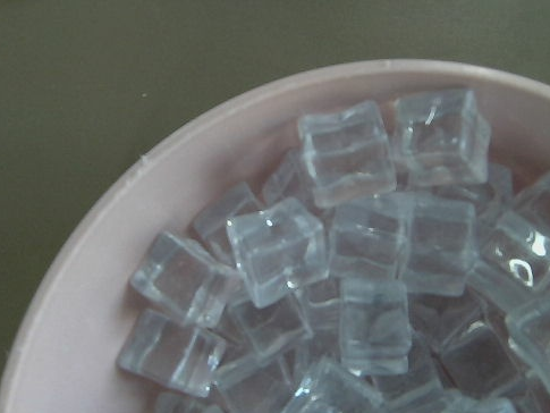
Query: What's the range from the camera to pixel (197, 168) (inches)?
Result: 5.9 inches
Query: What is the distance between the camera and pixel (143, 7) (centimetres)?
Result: 24.9 centimetres
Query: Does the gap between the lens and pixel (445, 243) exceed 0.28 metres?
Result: No
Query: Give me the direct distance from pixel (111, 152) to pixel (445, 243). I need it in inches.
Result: 6.0 inches
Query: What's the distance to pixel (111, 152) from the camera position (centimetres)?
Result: 23.9 centimetres
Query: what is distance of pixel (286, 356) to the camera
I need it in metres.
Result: 0.165 metres
